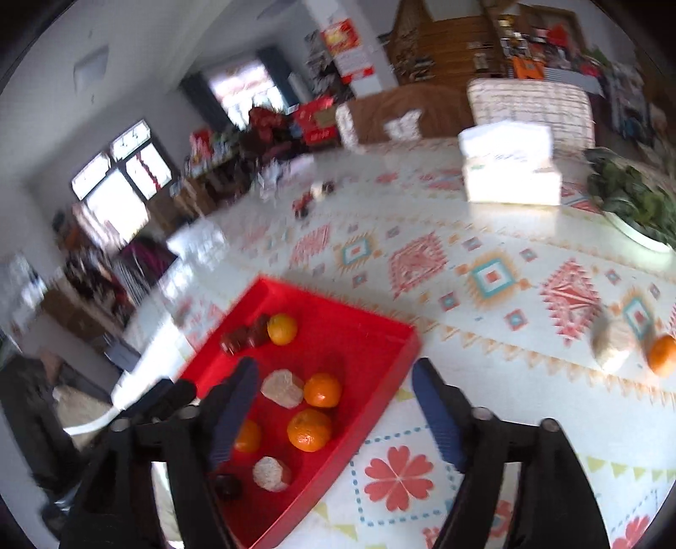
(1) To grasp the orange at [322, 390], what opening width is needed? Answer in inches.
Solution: 1.3 in
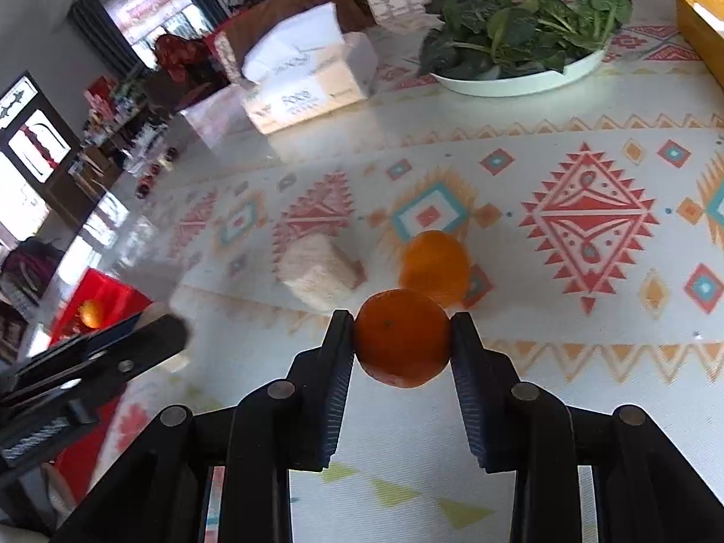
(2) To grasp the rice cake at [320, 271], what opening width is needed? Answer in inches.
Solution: 1.7 in
